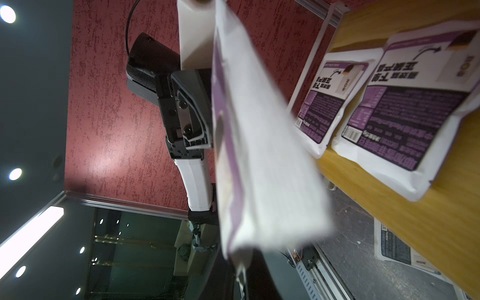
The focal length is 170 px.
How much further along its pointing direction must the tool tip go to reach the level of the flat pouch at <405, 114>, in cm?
6.6
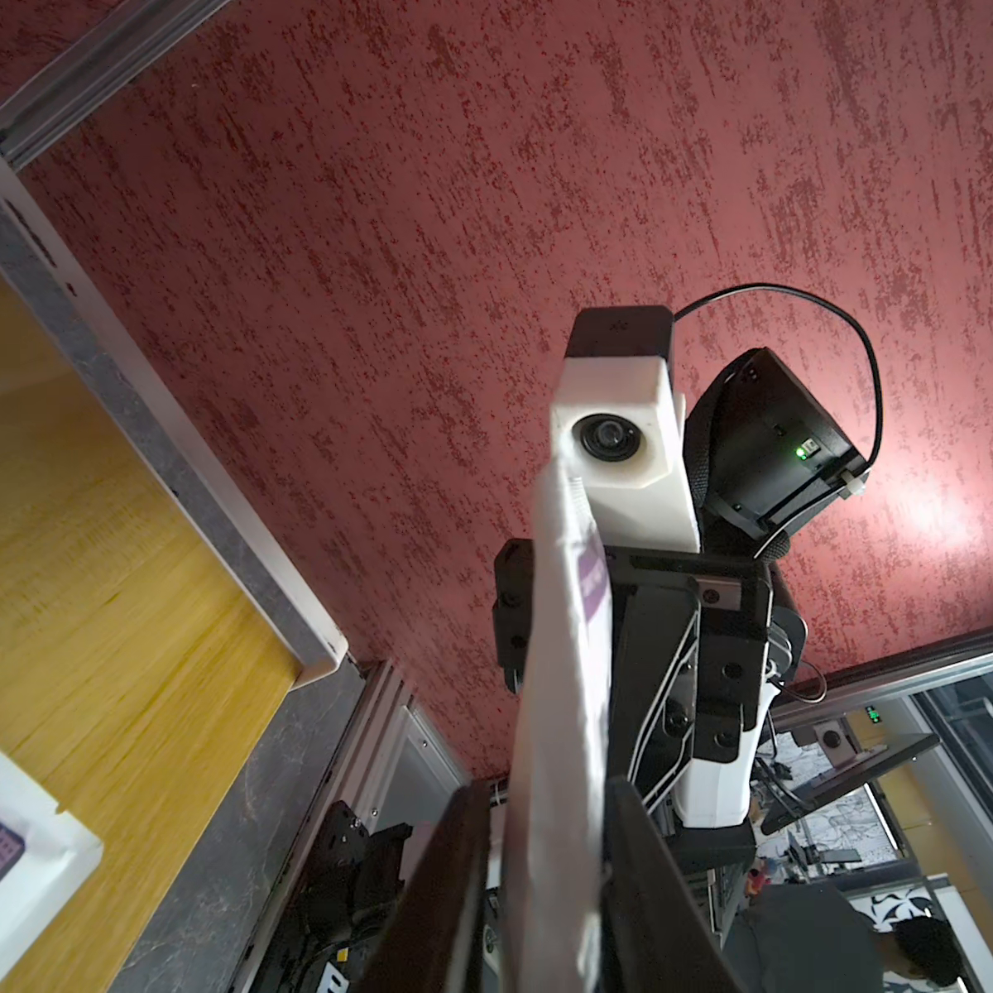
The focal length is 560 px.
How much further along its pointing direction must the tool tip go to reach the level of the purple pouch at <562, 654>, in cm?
1.3
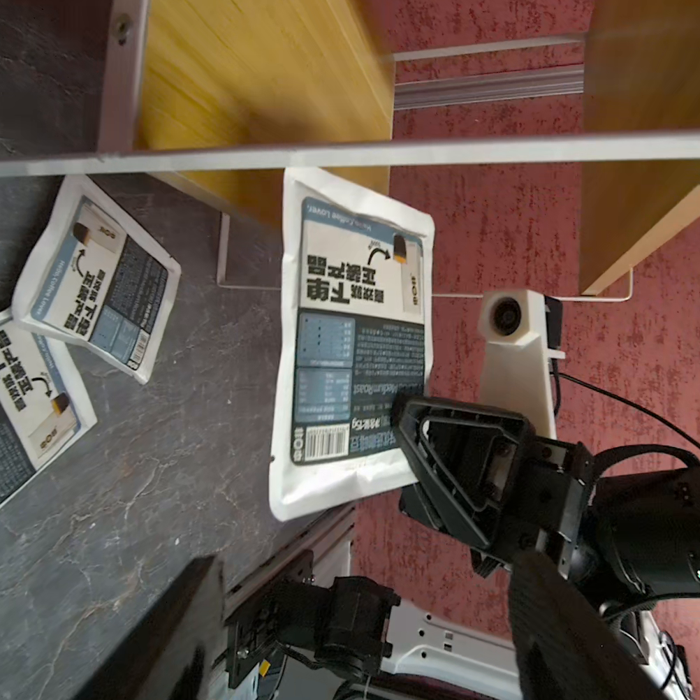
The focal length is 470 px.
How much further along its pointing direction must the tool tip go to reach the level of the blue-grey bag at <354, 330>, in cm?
11.6
